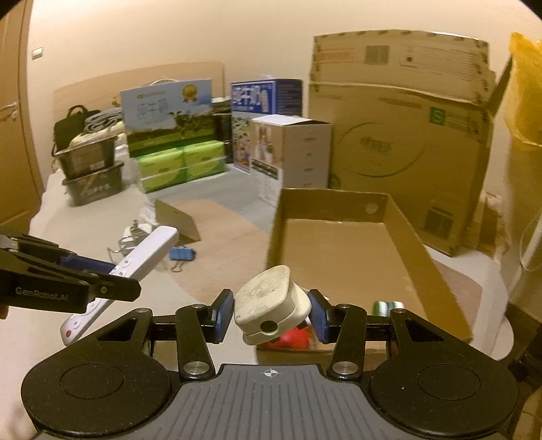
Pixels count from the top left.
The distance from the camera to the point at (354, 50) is 39 cm.
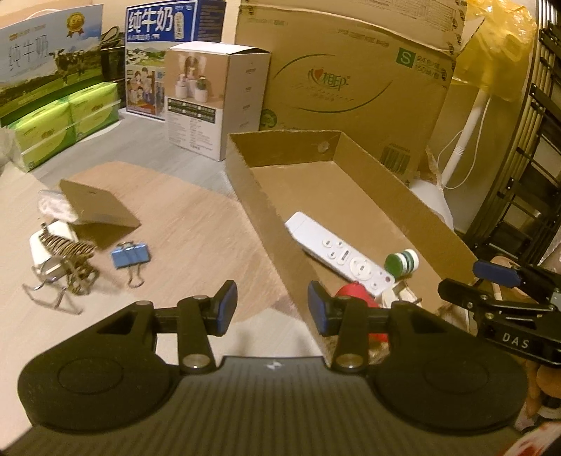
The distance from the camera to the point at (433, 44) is 29 cm.
